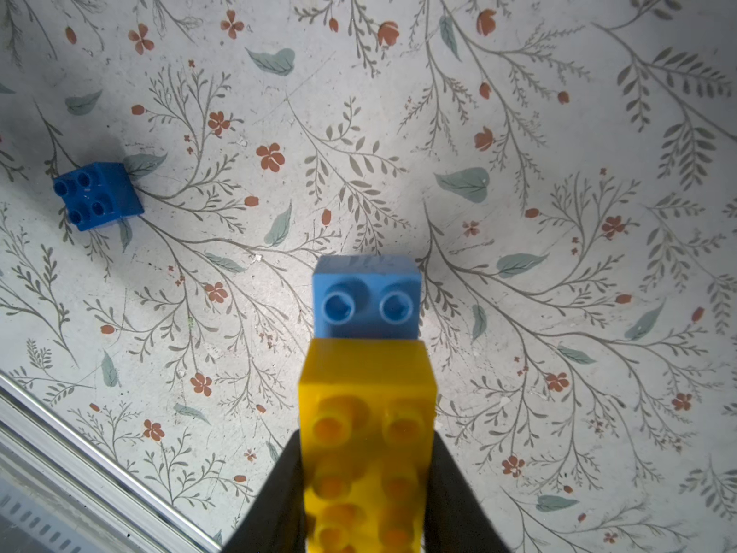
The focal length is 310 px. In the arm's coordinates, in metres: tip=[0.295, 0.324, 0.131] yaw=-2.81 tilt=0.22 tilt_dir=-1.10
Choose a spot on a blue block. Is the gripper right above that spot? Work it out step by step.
Blue block: pixel (368, 289)
Going straight down, the gripper lands at: (370, 447)
Gap right in the picture ≈ -0.001 m
Gap up in the picture ≈ 0.046 m
Picture right, in the arm's axes = (cos(yaw), sin(yaw)) = (cos(-2.81), sin(-2.81)) = (-0.946, -0.326)
Picture up, in the arm's axes = (-sin(yaw), cos(yaw)) = (0.326, -0.946)
Move = gap right · picture right + gap up · picture up = -0.001 · (-0.946, -0.326) + 0.046 · (0.326, -0.946) = (0.016, -0.043) m
Target = tip + move = (0.295, 0.324) + (0.016, -0.043) = (0.311, 0.281) m
Length of the move = √(0.016² + (-0.043)²) = 0.046 m
Lined up (within 0.02 m)? 0.046 ≥ 0.02, so no
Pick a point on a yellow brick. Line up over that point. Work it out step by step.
Yellow brick: pixel (368, 386)
Going straight down, the gripper lands at: (370, 447)
Gap right in the picture ≈ 0.000 m
Gap up in the picture ≈ 0.030 m
Picture right, in the arm's axes = (cos(yaw), sin(yaw)) = (cos(-2.81), sin(-2.81)) = (-0.946, -0.326)
Picture up, in the arm's axes = (-sin(yaw), cos(yaw)) = (0.326, -0.946)
Move = gap right · picture right + gap up · picture up = 0.000 · (-0.946, -0.326) + 0.030 · (0.326, -0.946) = (0.010, -0.028) m
Target = tip + move = (0.295, 0.324) + (0.010, -0.028) = (0.305, 0.296) m
Length of the move = √(0.010² + (-0.028)²) = 0.030 m
Lined up to begin with (within 0.02 m)? 0.030 ≥ 0.02, so no
